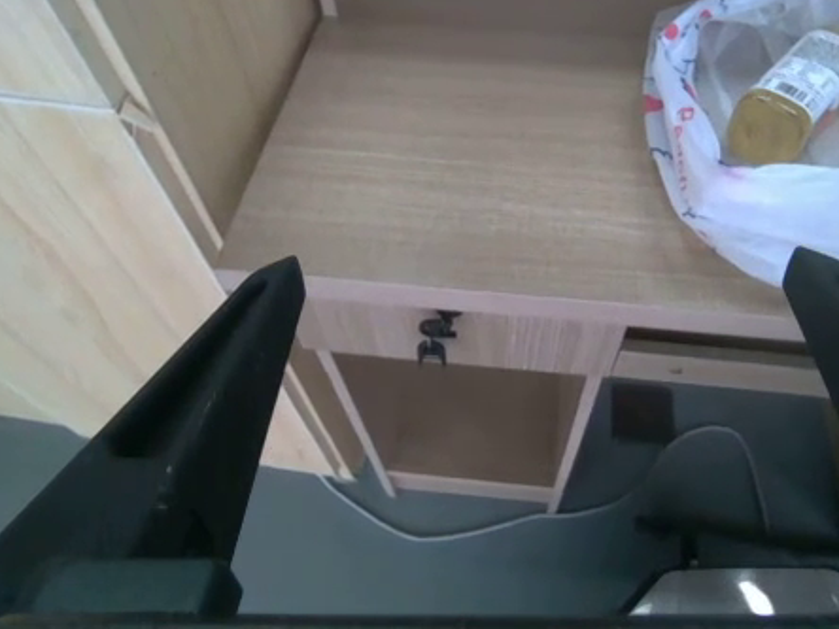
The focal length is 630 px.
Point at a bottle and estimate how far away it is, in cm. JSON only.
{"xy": [805, 87], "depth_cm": 50.3}
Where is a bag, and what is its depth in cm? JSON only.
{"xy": [817, 203], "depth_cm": 40.9}
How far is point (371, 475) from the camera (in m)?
1.11
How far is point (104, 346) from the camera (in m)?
0.73
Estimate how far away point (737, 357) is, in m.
0.54
